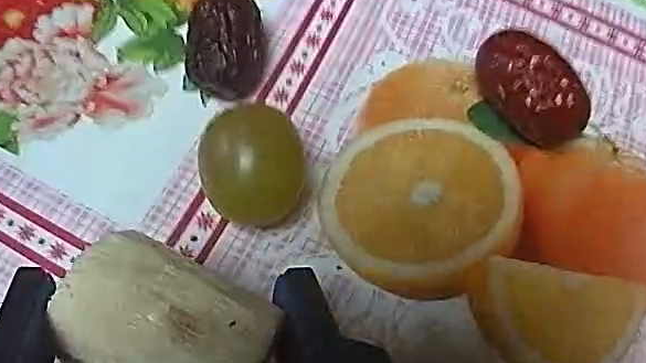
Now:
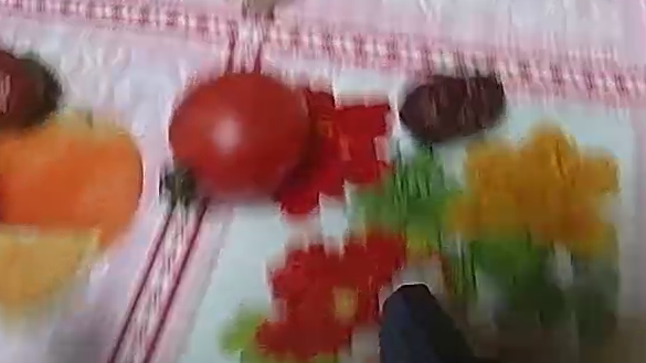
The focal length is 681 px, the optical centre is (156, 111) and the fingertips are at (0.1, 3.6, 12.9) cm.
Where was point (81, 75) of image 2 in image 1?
[594, 95]
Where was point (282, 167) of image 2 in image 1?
out of view
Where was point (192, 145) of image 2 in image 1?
out of view
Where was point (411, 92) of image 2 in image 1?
out of view
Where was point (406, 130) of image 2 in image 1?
out of view
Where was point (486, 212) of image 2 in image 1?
out of view
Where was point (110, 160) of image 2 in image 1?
[645, 204]
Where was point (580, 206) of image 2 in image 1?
out of view
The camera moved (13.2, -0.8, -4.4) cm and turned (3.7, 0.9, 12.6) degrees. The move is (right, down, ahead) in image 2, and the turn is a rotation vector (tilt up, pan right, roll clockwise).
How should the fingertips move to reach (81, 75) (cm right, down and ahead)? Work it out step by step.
Same point in image 1: (594, 95)
Lens distortion: too large to triangulate
Estimated depth ~ 19.9 cm
Right of the camera = (x - centre x) * depth / focal length = (81 - 156) * 19.9 / 681 = -2.2 cm
Down from the camera = (y - centre y) * depth / focal length = (75 - 111) * 19.9 / 681 = -1.1 cm
Offset = (right, down, depth) - fingertips = (-2.2, -1.1, 19.9) - (0.1, 3.6, 12.9) = (-2.3, -4.7, 7.0) cm
Between the fingers? no
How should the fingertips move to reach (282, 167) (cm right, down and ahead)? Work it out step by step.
Same point in image 1: out of view, so can't triangulate
Estimated depth ~ 14.8 cm
Right of the camera = (x - centre x) * depth / focal length = (282 - 156) * 14.8 / 681 = 2.7 cm
Down from the camera = (y - centre y) * depth / focal length = (167 - 111) * 14.8 / 681 = 1.2 cm
Offset = (right, down, depth) - fingertips = (2.7, 1.2, 14.8) - (0.1, 3.6, 12.9) = (2.6, -2.4, 1.9) cm
Between the fingers? no
